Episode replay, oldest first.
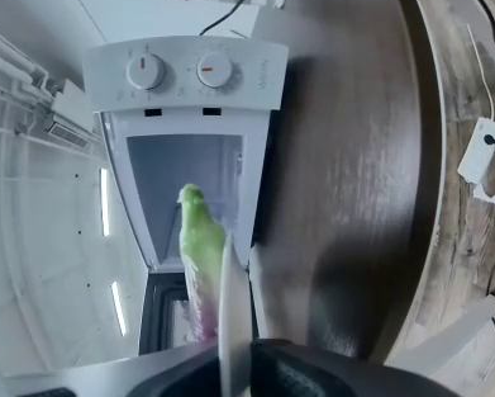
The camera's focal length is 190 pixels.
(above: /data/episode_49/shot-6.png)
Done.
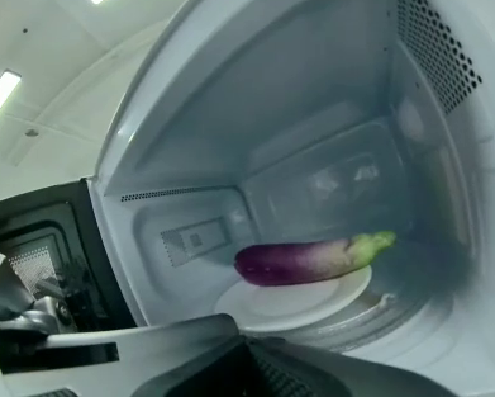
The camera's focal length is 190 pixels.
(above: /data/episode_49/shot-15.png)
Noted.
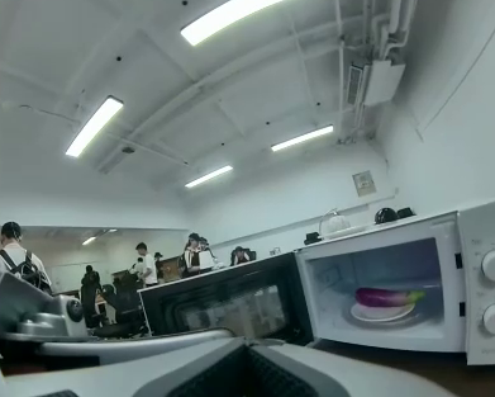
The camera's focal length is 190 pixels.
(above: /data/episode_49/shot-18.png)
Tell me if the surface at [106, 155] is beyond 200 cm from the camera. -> yes
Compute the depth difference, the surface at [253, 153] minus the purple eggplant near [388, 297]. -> My estimate is 442 cm.
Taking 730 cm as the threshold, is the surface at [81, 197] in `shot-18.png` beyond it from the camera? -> no
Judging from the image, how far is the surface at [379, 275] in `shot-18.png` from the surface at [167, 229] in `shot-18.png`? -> About 484 cm apart.
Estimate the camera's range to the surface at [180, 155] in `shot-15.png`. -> Roughly 18 cm.
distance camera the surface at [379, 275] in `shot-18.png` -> It's 50 cm away.
